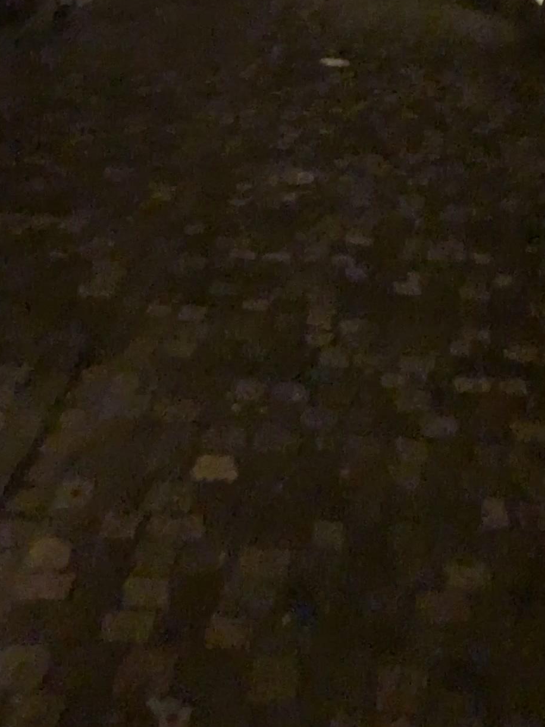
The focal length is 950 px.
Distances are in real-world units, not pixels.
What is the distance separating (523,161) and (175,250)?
1870 mm

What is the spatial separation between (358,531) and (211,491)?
32 centimetres

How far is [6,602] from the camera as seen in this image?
1.69 metres

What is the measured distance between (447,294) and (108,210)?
4.09 ft

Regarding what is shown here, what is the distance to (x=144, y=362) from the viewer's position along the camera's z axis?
2443 millimetres

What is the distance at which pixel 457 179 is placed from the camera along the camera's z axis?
3.91m

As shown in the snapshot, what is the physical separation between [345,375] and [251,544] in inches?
27.8

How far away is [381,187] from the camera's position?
375cm

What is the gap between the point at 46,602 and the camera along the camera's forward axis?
1.70 metres

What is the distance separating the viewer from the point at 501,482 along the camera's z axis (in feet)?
6.71

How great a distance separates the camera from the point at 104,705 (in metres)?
1.50

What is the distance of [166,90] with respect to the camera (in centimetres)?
484

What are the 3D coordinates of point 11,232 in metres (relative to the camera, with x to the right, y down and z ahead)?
(-0.85, -0.43, 3.10)

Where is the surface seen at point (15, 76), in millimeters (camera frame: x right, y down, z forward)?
(-1301, -1453, 4807)

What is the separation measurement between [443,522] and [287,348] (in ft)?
2.53

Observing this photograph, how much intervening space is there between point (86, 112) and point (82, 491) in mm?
2828

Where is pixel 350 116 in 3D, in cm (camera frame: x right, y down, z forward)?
(38, -121, 462)

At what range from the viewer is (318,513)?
192 cm
